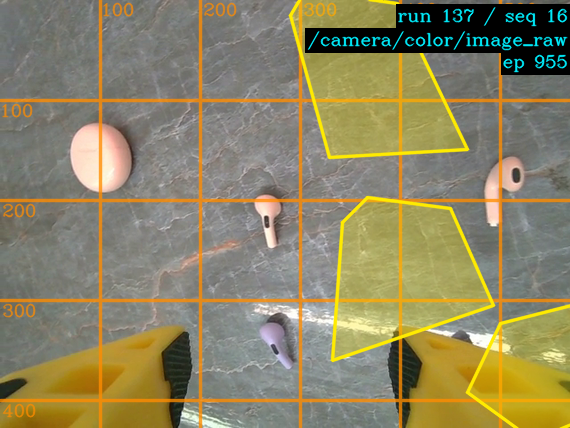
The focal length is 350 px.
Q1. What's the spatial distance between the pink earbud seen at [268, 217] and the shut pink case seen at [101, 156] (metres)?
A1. roughly 0.131 meters

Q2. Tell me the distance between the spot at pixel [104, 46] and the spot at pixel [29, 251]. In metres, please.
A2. Roughly 0.207 meters in a straight line.

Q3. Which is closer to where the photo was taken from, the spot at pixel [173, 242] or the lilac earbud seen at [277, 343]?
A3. The lilac earbud seen at [277, 343].

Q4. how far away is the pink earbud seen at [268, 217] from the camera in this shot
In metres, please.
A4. Roughly 0.202 meters.

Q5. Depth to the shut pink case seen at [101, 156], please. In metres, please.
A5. Around 0.239 meters.

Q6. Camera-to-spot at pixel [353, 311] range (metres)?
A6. Looks like 0.204 meters.

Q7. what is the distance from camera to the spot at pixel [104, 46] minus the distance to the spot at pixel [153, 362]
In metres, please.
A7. It's 0.178 meters deeper.

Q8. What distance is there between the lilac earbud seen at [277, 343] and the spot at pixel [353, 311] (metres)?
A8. About 0.052 meters apart.

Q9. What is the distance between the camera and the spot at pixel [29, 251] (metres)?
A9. I'd say 0.325 meters.

